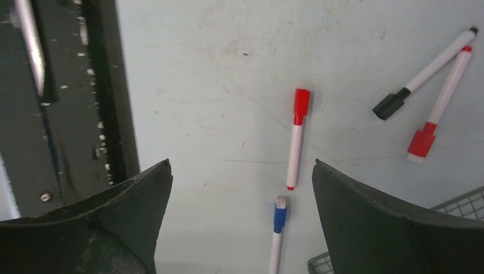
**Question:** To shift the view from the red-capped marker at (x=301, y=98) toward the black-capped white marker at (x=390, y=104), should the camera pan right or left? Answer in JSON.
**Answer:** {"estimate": "right"}

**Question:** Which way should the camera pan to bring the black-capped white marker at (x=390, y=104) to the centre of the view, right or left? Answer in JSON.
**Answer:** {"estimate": "right"}

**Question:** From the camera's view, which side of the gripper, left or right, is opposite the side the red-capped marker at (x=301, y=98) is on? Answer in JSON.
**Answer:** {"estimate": "left"}

